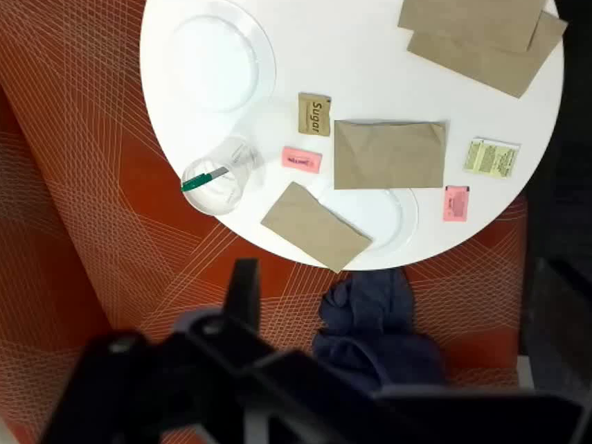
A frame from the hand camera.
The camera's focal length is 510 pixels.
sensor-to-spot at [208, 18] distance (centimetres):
70.6
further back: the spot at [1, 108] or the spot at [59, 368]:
spot at [59, 368]
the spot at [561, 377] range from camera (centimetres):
162.0
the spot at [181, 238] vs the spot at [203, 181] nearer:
spot at [203, 181]
